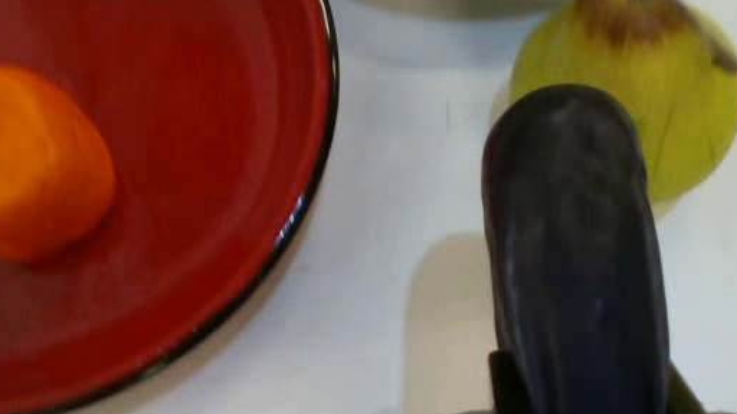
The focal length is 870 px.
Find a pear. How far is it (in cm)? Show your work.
Position in the image: (683, 79)
Opposite edges: (546, 20), (732, 143)
Span in pixels = √((732 - 546)² + (143 - 20)²) = 223 px
Real span ≈ 7.3 cm
Depth = focal length × real span / span in pixels = 870 × 7.3 / 223 = 28.5 cm
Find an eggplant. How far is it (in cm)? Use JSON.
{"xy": [575, 311], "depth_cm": 16.0}
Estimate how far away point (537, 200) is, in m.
0.168
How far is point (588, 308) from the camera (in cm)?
16.0
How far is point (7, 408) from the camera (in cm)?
28.6
